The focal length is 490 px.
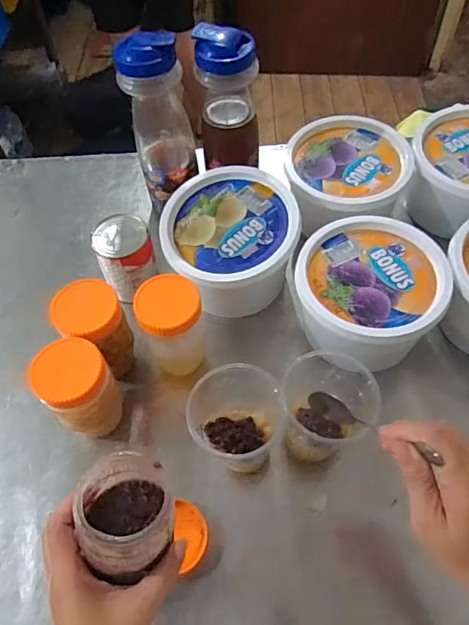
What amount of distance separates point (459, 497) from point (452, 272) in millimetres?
309

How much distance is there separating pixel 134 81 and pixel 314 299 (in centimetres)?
34.5

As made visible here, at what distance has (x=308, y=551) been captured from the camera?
20.54 inches

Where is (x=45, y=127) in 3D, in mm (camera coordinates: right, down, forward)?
(-966, -942, 2510)

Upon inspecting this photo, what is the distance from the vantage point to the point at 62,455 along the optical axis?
1.911 feet

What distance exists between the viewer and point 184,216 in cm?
63.8

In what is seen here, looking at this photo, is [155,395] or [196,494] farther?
[155,395]

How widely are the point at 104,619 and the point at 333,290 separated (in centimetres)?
38.6

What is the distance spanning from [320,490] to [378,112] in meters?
2.348

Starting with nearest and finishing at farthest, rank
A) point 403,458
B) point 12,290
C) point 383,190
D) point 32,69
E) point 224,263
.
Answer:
point 403,458 → point 224,263 → point 383,190 → point 12,290 → point 32,69

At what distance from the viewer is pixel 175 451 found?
23.23 inches

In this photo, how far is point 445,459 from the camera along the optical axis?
0.325 m

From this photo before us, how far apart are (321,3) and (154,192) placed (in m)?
2.248

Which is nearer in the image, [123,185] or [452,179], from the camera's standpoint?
[452,179]

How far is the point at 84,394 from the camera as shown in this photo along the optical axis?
0.489 meters

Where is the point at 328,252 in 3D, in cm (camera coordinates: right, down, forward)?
(11.5, -7.3, 59.9)

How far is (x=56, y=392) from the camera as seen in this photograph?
19.14 inches

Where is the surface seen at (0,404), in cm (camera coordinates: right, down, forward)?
(-30.3, 11.9, 63.7)

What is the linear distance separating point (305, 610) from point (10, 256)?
64.0 centimetres

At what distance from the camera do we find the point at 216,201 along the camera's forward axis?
25.30 inches

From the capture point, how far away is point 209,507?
0.548 meters

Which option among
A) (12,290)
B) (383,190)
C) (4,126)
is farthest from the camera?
(4,126)

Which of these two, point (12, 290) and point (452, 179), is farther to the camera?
point (12, 290)
